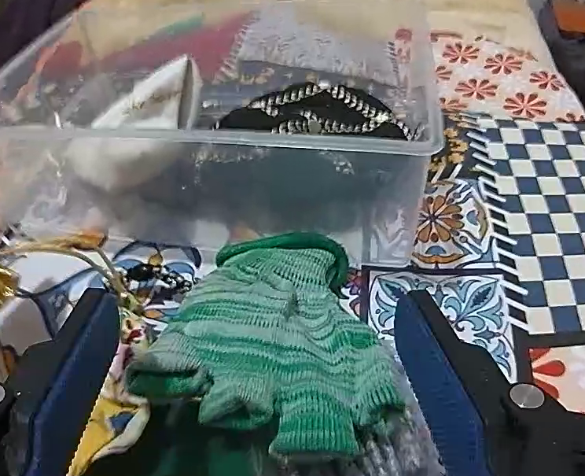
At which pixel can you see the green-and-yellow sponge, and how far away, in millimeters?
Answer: No green-and-yellow sponge in view, so I can't say.
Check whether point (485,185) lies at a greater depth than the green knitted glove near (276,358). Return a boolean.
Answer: true
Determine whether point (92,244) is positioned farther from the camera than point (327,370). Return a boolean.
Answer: true
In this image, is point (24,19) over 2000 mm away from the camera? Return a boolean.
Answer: false
